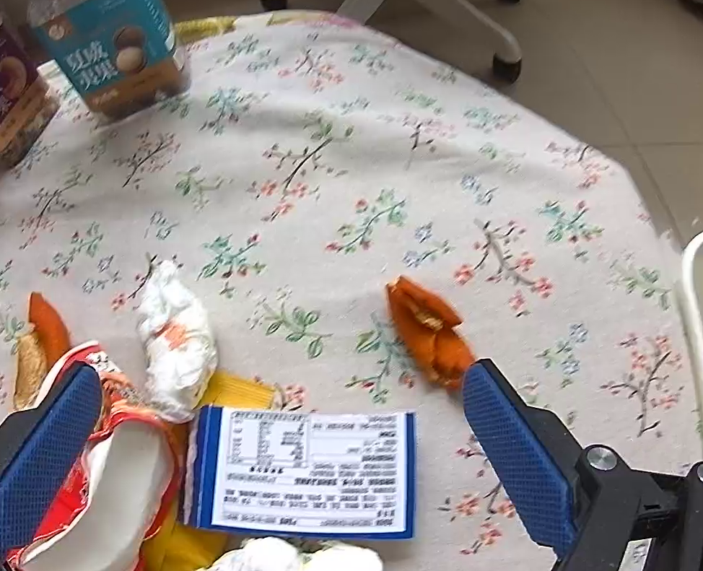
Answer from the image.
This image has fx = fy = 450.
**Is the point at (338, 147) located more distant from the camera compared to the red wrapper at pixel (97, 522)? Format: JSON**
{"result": true}

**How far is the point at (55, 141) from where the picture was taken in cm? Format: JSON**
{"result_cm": 31.6}

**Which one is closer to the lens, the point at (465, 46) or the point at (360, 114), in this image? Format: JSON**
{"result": "point at (360, 114)"}

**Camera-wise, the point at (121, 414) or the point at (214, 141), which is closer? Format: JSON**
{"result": "point at (121, 414)"}

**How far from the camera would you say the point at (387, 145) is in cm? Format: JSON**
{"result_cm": 27.3}

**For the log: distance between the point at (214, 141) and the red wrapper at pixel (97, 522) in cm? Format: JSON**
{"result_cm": 25.3}

